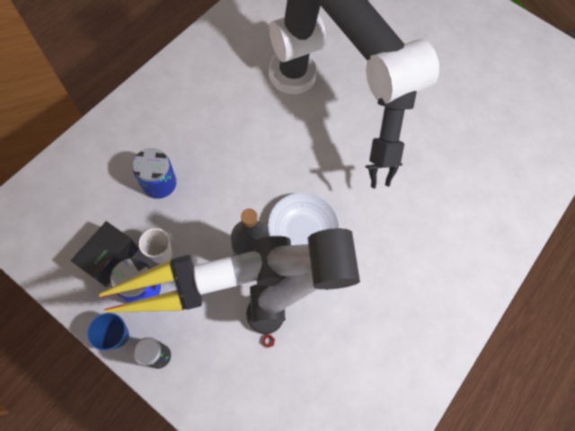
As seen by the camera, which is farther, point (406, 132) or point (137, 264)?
point (406, 132)

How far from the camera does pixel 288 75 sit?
126.5 centimetres

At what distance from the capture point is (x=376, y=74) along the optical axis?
0.95m

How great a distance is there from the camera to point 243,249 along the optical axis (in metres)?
0.92

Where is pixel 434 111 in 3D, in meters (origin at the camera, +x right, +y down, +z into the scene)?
(0.414, -0.292, 1.310)

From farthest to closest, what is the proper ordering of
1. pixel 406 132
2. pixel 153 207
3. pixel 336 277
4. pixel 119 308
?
pixel 406 132
pixel 153 207
pixel 119 308
pixel 336 277

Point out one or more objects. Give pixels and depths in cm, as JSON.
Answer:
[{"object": "jar", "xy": [154, 173], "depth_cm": 106.1}, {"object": "cup", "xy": [108, 331], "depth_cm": 103.1}, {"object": "can", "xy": [152, 353], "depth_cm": 89.8}]

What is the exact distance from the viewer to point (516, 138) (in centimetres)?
129.7

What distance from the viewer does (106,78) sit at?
219.5 cm

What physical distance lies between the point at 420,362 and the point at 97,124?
39.33 inches

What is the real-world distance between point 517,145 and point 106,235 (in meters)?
1.09

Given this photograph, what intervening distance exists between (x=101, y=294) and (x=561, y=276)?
6.334ft

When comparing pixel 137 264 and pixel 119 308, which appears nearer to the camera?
pixel 119 308

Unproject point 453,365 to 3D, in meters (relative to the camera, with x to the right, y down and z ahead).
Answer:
(0.378, 0.341, 1.062)

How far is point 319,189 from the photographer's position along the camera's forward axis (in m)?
1.20

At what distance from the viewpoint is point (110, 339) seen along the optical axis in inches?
40.37

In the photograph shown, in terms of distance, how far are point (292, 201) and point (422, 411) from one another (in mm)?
562

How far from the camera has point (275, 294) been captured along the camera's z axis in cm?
82.1
